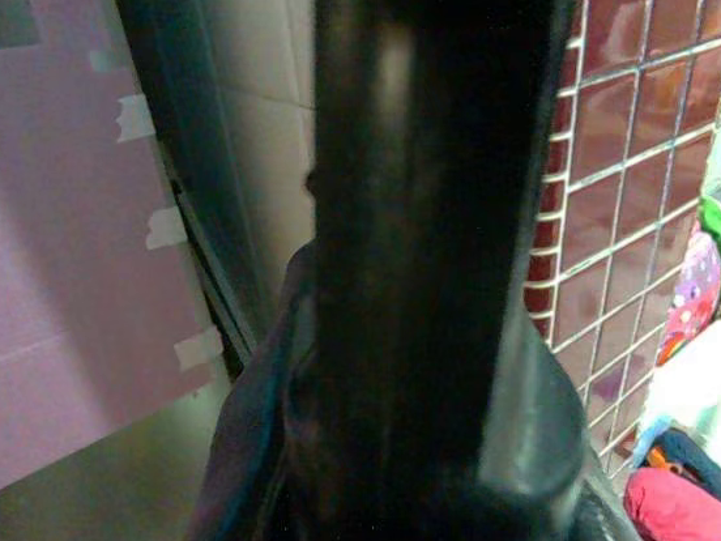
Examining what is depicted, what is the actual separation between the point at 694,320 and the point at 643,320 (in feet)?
1.301

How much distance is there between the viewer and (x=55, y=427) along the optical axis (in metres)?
0.495

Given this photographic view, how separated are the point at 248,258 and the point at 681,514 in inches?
30.33

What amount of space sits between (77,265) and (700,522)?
95.2 centimetres

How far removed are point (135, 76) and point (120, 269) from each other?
0.569 ft

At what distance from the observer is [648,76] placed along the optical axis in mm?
271

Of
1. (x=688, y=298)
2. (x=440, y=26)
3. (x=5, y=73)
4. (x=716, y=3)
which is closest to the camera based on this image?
(x=440, y=26)

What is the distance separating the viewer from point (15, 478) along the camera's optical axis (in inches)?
19.19

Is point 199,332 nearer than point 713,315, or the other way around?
point 199,332

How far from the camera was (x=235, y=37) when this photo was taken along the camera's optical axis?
502 millimetres

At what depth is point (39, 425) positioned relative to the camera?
0.484 meters

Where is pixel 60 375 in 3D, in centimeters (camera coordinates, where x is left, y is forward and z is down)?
(27.6, 48.1, 9.7)

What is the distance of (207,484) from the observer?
0.212 feet

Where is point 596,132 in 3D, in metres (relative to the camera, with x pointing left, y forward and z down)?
(-0.115, 0.260, -0.067)

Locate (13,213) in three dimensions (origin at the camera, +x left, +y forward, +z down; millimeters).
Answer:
(279, 416, -46)

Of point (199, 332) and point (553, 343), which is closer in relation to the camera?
point (553, 343)

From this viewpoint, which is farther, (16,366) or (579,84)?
(16,366)

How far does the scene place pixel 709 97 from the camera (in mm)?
322

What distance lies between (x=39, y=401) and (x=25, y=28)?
0.318 metres

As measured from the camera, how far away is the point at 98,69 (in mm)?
423

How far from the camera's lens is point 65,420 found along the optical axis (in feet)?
1.637

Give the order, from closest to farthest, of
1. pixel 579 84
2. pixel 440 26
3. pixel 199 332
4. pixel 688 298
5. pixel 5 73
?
pixel 440 26 → pixel 579 84 → pixel 5 73 → pixel 199 332 → pixel 688 298

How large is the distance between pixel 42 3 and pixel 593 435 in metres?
0.532
